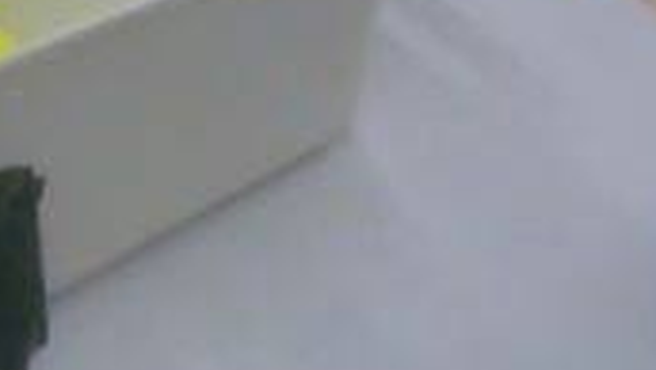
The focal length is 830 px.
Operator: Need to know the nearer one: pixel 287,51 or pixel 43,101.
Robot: pixel 43,101
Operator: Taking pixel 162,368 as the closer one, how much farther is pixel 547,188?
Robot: approx. 5.2 cm
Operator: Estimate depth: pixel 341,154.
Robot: approx. 28.2 cm
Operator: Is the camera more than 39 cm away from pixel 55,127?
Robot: no
